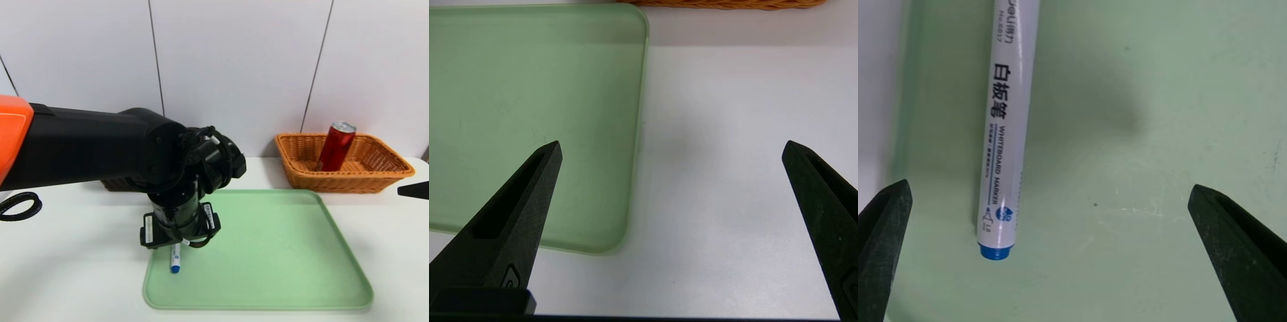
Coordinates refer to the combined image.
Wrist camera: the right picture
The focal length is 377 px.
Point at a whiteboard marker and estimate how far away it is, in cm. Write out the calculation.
Pixel: (1008, 132)
Endpoints: (985, 123), (1027, 127)
Span in the image = √((1027 − 985)² + (127 − 123)²) = 42 px
Actual span ≈ 1.5 cm
Distance from the camera = focal length × actual span / span in the image = 377 × 1.5 / 42 = 13.5 cm
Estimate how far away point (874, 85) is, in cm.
14.8
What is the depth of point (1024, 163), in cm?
15.8
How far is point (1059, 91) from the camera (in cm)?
14.8
